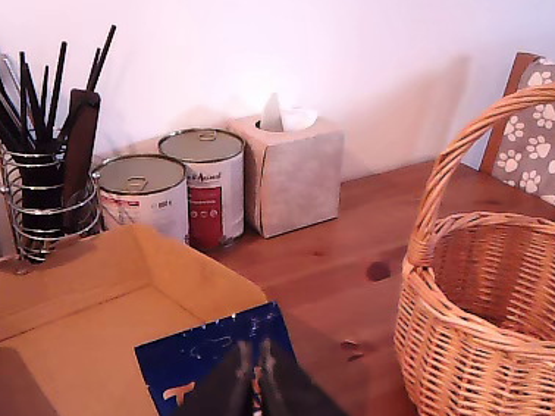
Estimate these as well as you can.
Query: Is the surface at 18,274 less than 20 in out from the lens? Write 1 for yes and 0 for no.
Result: 0
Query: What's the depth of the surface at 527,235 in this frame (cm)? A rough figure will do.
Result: It's 59 cm away.
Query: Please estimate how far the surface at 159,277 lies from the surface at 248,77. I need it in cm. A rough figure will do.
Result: Looks like 28 cm.
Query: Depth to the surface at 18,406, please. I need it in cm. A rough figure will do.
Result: That's 53 cm.
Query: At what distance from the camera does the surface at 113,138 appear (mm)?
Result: It's about 755 mm away.
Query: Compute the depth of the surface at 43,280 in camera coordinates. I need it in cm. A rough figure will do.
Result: Looks like 63 cm.
